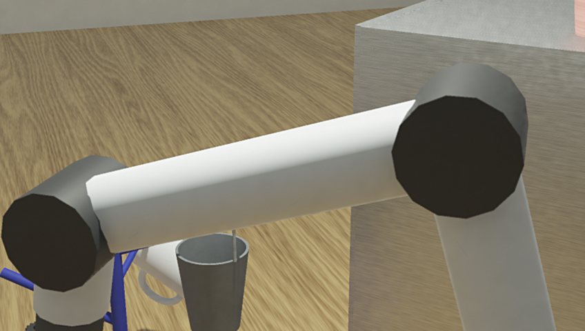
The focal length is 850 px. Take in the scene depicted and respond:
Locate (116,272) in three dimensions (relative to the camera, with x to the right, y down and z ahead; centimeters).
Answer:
(-19.3, 11.7, 92.8)

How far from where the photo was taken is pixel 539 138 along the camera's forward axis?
852 millimetres

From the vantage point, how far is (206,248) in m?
0.972

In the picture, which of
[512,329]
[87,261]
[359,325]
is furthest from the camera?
[359,325]

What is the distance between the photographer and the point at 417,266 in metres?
0.976

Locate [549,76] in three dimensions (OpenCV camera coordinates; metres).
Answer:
(0.251, -0.087, 0.829)

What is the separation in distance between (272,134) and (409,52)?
1.312 feet

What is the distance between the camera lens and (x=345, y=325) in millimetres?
1319

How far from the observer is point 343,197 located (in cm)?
51.1

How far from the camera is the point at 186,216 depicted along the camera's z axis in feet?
1.777

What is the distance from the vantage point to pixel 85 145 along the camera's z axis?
83.96 inches

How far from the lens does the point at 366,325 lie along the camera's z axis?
1041mm

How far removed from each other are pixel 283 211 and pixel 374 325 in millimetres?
545

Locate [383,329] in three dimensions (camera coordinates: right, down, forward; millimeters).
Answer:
(111, 199, 1029)

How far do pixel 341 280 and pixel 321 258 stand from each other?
0.298ft

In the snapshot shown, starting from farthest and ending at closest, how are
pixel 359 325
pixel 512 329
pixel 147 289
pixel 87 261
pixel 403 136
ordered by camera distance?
pixel 147 289
pixel 359 325
pixel 87 261
pixel 512 329
pixel 403 136

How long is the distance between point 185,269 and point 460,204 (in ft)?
1.615

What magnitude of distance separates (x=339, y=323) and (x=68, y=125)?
1236 millimetres

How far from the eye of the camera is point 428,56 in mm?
891

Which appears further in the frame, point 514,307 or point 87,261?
point 87,261

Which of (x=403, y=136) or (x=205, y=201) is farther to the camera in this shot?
(x=205, y=201)

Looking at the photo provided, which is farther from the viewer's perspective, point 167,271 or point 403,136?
point 167,271

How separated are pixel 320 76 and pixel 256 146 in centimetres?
227.7
